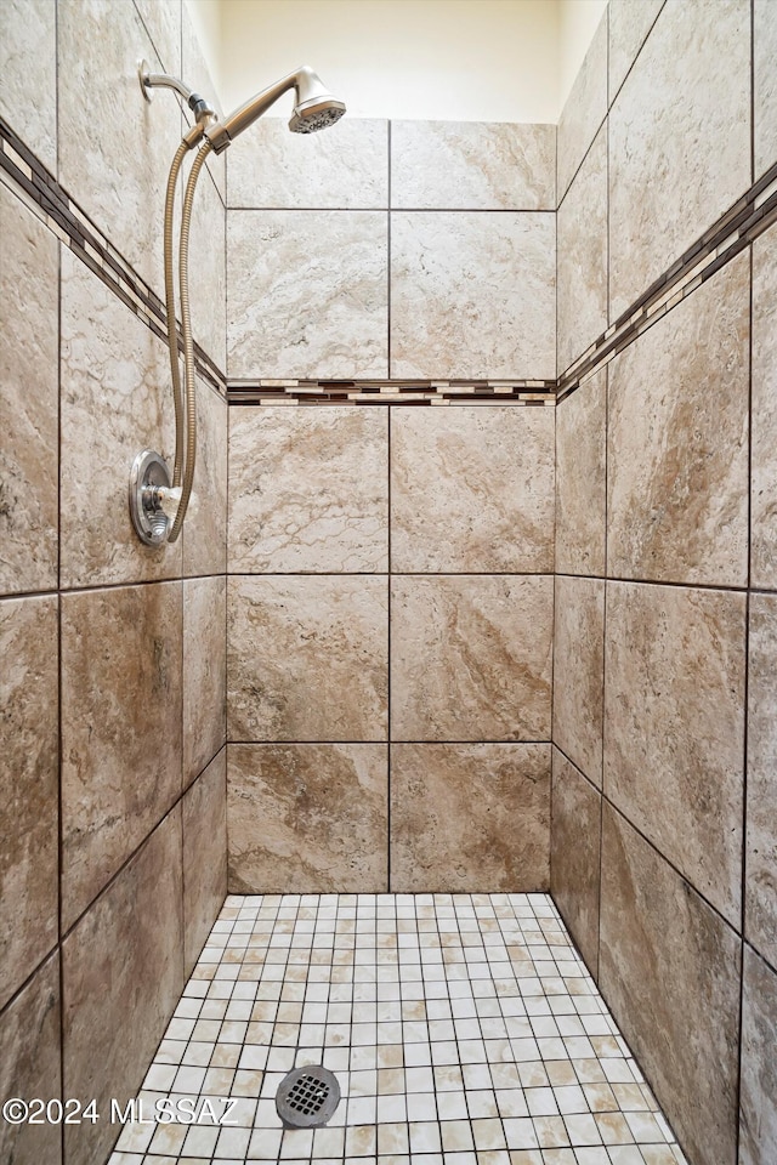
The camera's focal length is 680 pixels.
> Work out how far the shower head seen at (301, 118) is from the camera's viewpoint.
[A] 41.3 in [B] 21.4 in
A
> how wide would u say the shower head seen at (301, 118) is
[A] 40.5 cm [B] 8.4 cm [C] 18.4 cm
B
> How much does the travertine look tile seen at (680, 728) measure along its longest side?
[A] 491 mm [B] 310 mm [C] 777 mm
A
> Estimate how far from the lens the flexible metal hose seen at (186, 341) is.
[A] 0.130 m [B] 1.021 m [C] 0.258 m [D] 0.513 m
B
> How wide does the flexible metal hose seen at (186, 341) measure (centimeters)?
1.2 cm
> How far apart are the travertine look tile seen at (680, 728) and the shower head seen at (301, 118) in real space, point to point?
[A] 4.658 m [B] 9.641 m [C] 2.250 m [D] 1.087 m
D
